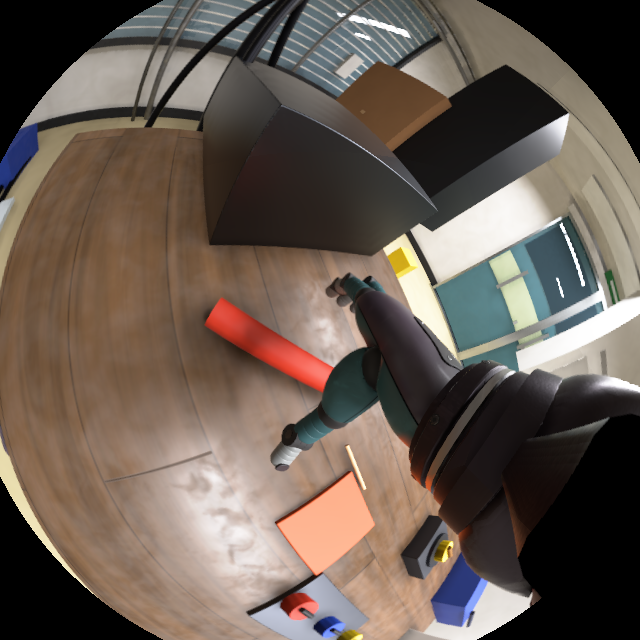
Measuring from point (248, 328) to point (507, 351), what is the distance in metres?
3.557

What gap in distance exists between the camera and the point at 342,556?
7.07 inches

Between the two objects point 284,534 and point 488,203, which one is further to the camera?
point 488,203

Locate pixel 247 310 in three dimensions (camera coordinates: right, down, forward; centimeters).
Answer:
(-9.0, -1.2, 25.6)

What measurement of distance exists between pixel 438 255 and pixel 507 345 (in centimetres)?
180.6

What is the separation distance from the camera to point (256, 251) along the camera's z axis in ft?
0.973

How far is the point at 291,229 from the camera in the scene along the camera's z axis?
0.292m

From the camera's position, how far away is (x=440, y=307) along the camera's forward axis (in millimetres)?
3028

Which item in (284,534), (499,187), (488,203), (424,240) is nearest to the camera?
(284,534)

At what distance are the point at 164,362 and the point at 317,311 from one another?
0.734 feet

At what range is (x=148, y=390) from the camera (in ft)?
0.506

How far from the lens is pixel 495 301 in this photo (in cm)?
237.8

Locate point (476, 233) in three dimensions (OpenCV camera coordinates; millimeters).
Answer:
(2388, -1320, 2479)

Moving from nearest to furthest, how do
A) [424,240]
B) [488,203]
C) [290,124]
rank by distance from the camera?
1. [290,124]
2. [488,203]
3. [424,240]

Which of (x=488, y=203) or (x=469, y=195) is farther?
(x=488, y=203)

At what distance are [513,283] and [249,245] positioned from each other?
3383 mm

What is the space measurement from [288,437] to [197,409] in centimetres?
11.7

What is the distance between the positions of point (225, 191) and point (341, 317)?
0.840 feet

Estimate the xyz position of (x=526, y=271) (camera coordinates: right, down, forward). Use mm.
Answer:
(2775, -652, 1877)

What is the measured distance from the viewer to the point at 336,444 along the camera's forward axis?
260 mm

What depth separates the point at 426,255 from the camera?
3.187m

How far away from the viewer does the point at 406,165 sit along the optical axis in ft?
3.483

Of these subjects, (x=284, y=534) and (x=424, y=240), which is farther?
(x=424, y=240)
